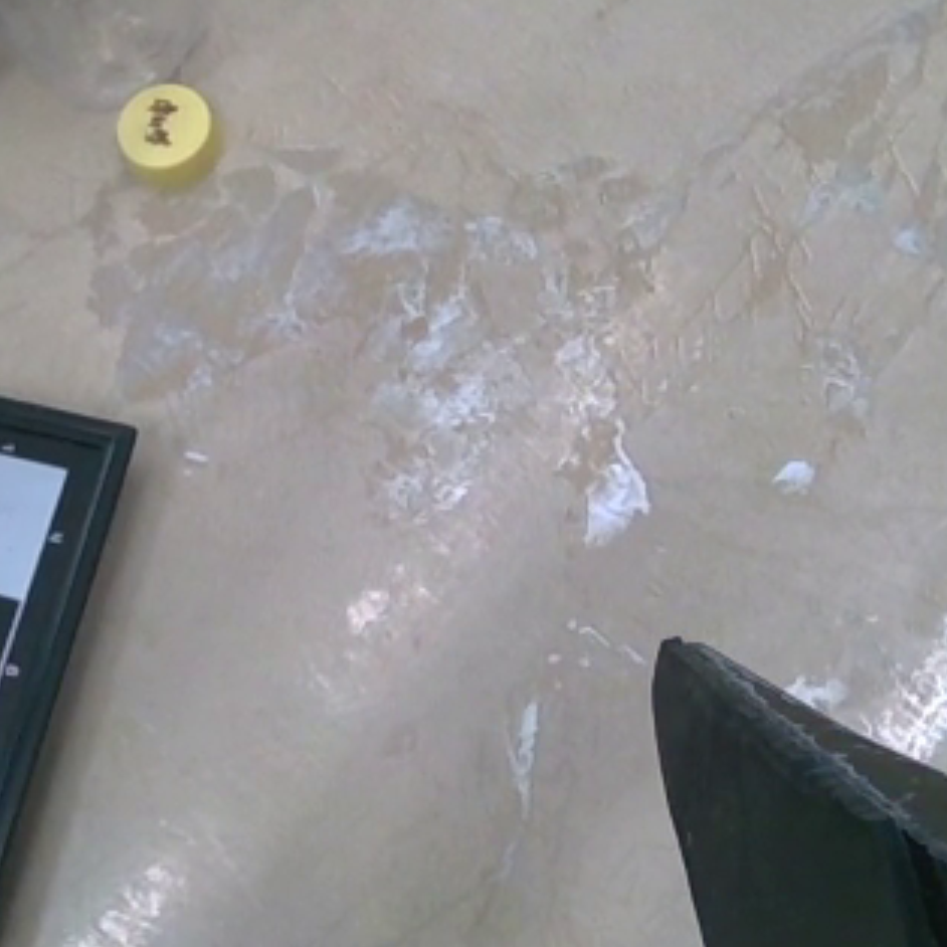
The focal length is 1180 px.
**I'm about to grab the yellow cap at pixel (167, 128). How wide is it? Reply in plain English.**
To grasp the yellow cap at pixel (167, 128), the gripper must open about 3 cm.

